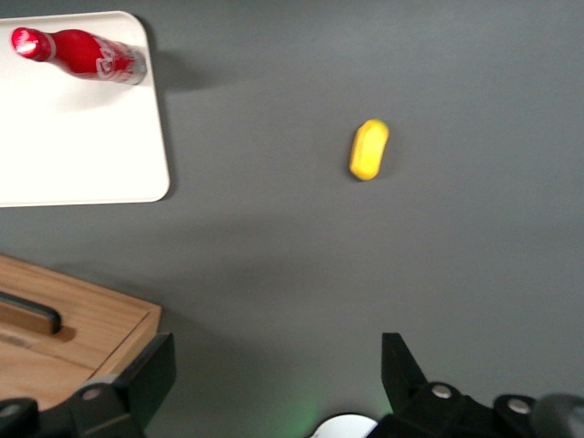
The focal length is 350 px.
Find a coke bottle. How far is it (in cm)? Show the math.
Position in the image: (80, 54)
Endpoints: (71, 75), (86, 31)
Size in the image = sqrt((86 - 71)**2 + (75 - 31)**2) = 46 px
Actual size ~ 5.2 cm
Distance = focal length * actual size / size in the image = 350 * 5.2 / 46 = 39.6 cm
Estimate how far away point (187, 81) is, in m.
0.50
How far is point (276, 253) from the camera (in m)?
0.57
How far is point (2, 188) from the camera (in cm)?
56.6
